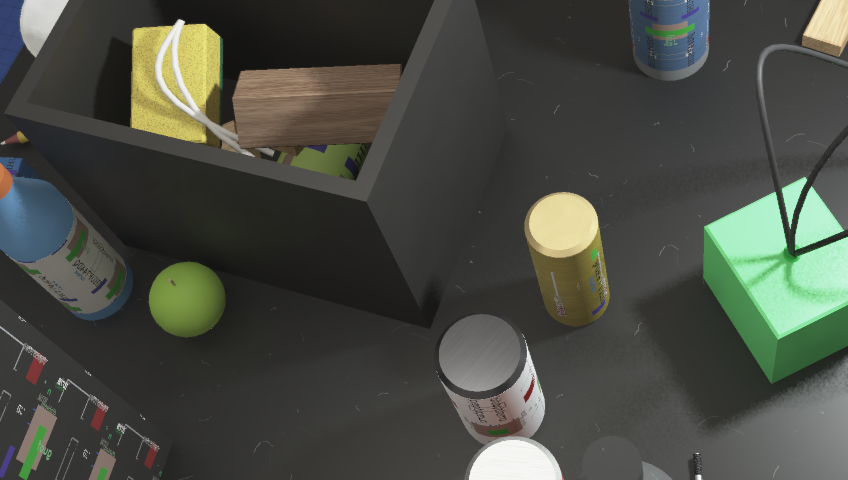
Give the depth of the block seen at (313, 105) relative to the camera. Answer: 927 millimeters.
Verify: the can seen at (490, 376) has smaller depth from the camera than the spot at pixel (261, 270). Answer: Yep.
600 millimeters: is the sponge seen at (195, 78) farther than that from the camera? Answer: Yep.
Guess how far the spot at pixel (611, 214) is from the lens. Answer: 1021 millimeters.
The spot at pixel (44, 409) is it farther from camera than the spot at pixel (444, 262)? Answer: Nope.
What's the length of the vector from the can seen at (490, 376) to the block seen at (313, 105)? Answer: 249 millimeters.
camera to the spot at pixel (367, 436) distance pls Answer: 974 millimeters.
